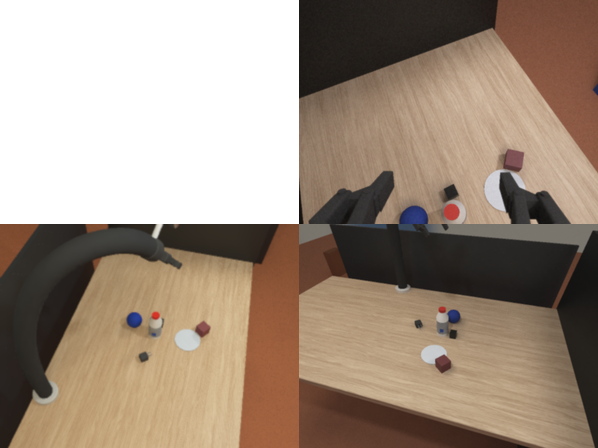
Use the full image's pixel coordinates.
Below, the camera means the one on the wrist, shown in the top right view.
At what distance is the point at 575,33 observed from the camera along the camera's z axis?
1.86 meters

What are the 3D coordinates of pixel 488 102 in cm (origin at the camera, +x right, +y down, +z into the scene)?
(12.6, -2.7, 66.3)

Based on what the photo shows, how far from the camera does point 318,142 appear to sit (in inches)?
25.95

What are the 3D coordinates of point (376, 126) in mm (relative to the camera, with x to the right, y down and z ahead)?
(-217, 46, 665)

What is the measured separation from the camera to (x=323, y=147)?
0.65m

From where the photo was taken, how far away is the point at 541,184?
530 millimetres

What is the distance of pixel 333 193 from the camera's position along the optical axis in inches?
22.83

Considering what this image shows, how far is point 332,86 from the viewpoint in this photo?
2.485 ft

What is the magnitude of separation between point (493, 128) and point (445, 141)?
0.15 metres

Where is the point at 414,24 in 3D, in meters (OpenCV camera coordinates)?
(-0.104, -0.265, 0.683)

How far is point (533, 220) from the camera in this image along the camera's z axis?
1.618 feet

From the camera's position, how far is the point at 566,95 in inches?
62.16

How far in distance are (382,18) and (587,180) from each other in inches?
27.68

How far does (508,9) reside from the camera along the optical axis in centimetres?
209.0
